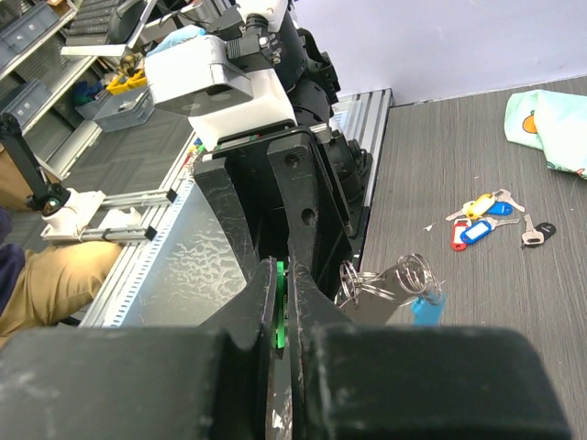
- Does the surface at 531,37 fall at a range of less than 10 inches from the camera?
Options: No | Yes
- No
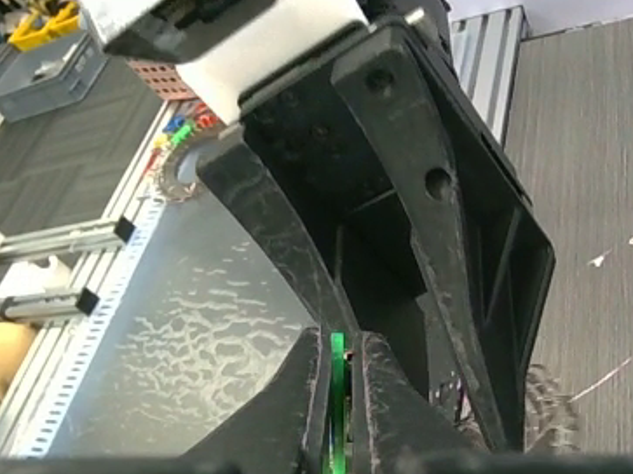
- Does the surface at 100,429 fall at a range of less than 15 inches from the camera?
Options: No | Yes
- No
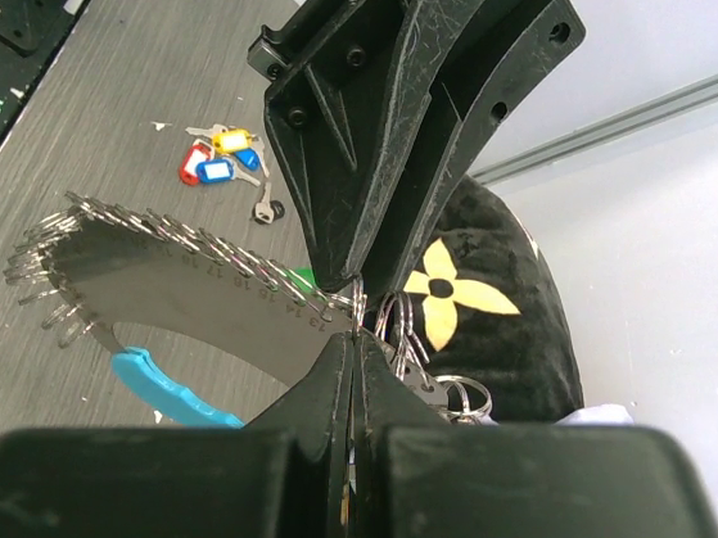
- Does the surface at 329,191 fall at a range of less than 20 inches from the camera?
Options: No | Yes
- Yes
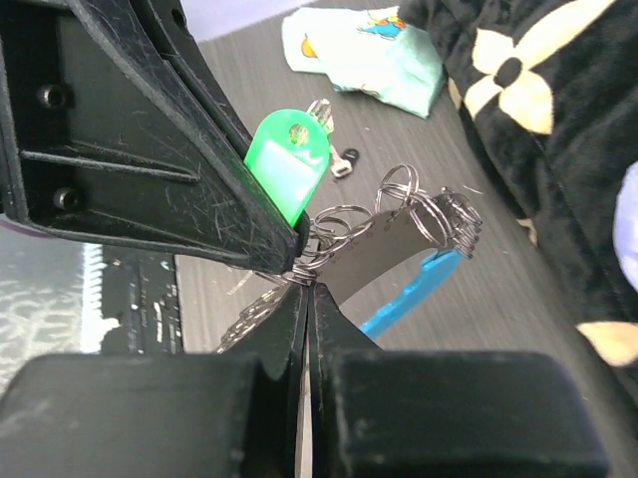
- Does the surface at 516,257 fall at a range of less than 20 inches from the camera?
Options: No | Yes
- Yes
